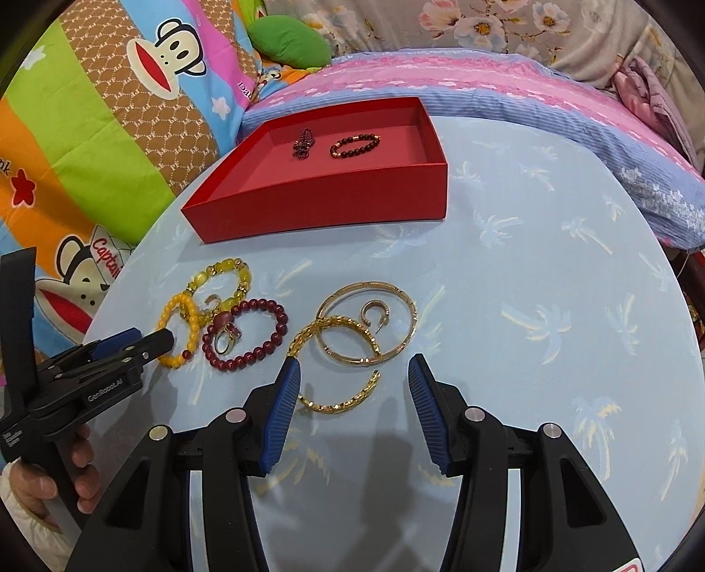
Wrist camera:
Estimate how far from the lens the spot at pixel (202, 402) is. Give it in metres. Roughly 0.154 m.
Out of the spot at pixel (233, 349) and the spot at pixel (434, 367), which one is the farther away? The spot at pixel (233, 349) is more distant.
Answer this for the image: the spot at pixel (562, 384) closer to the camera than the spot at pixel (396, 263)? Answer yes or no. yes
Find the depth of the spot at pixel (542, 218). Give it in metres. The spot at pixel (542, 218) sits about 0.189 m away.
